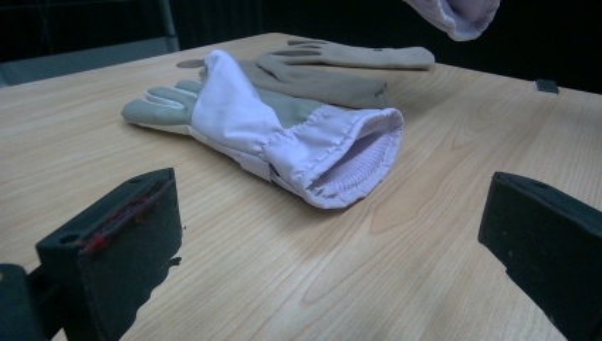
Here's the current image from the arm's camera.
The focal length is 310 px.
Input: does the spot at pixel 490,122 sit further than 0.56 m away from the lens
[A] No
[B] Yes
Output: [A] No
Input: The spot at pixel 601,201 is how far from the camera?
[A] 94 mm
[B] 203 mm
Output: [B] 203 mm
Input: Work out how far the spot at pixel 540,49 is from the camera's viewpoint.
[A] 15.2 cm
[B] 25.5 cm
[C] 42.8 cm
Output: [C] 42.8 cm
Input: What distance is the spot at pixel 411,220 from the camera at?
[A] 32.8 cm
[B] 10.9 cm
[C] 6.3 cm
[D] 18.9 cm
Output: [D] 18.9 cm
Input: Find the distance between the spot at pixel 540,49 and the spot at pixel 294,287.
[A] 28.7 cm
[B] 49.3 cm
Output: [B] 49.3 cm
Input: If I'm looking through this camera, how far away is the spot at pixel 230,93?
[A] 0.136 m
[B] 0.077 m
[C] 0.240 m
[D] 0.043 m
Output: [C] 0.240 m
